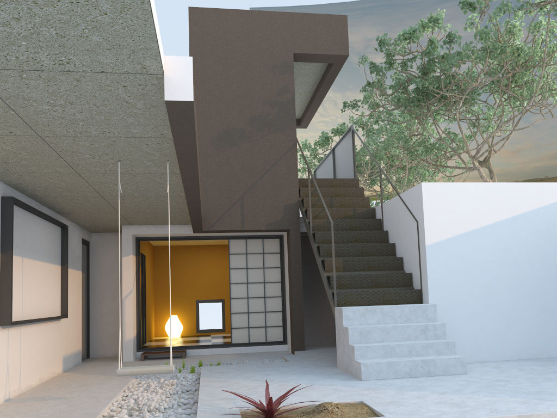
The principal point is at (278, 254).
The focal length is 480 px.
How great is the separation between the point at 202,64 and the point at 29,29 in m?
6.15

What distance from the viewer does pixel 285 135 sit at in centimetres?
803

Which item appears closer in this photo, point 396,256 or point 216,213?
point 396,256

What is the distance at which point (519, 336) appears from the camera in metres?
6.01

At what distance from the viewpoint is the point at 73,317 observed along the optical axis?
7277 mm

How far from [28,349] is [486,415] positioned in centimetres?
475

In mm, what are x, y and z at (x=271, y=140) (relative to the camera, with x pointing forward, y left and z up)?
(7989, 113, 1891)

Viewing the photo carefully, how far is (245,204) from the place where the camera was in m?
7.83

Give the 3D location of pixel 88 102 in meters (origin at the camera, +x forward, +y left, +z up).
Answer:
(2.97, 1.17, 0.94)

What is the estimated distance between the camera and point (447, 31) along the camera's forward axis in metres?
20.0

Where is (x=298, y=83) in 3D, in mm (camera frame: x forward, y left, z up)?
(9760, -404, 3471)

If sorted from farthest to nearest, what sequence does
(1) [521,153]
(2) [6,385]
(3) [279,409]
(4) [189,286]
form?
(1) [521,153] → (4) [189,286] → (2) [6,385] → (3) [279,409]

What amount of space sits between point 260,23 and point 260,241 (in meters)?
3.73

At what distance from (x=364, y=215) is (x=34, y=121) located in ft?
17.4

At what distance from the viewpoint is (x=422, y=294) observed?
6054 mm

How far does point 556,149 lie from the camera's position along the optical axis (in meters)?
18.0

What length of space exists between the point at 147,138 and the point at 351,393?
2.76 metres

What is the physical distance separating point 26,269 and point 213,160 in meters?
3.46

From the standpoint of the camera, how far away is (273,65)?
8.11 metres

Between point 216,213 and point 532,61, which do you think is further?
point 532,61

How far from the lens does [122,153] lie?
13.2 ft

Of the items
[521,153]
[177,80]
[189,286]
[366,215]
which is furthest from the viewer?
[521,153]
